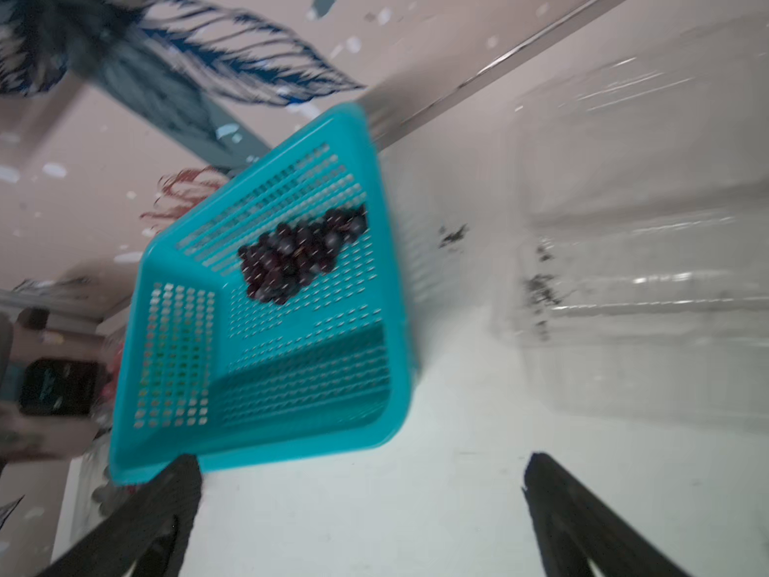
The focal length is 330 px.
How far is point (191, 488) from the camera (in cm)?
9.1
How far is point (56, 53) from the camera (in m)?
0.317
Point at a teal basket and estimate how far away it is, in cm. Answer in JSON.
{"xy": [252, 382], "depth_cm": 40.6}
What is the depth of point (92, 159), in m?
0.421
